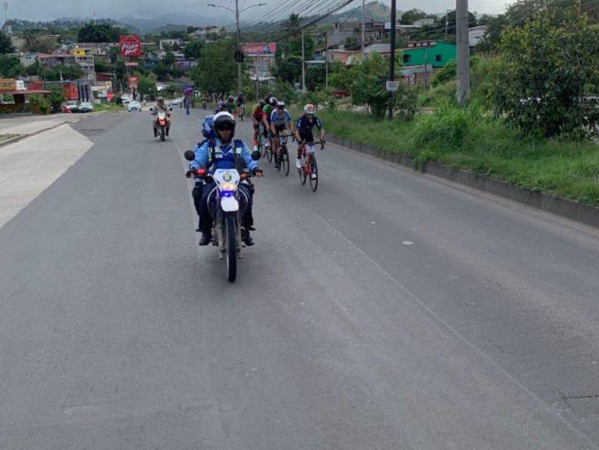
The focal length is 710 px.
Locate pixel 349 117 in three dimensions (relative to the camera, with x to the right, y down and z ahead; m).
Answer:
(2.02, -4.31, 28.54)

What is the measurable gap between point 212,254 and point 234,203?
1.52 metres

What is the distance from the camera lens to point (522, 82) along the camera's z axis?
14.2 meters

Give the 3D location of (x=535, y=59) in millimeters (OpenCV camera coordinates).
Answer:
(4669, -3263, 13948)

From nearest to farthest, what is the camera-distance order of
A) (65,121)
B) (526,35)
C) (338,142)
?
(526,35) → (338,142) → (65,121)

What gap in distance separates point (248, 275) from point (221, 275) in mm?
304

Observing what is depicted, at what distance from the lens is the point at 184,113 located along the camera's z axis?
2681 inches

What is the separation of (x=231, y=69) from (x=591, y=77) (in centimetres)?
6764

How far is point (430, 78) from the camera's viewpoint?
2542 inches

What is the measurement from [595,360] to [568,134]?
1024 cm

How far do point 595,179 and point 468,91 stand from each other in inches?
429

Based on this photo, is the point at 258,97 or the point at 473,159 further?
the point at 258,97

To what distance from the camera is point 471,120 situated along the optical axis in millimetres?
17556

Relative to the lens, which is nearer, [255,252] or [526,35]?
[255,252]

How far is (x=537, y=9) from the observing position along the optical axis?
1487cm

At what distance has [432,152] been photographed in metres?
16.8

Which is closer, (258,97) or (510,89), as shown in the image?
(510,89)

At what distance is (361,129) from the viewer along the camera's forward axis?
79.8 feet

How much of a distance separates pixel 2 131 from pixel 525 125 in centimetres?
3468

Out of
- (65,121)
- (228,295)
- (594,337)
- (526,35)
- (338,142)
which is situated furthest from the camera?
(65,121)

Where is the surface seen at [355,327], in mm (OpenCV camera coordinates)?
(479, 872, 5997)

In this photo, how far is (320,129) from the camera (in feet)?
49.5

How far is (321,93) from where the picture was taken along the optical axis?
35002 millimetres
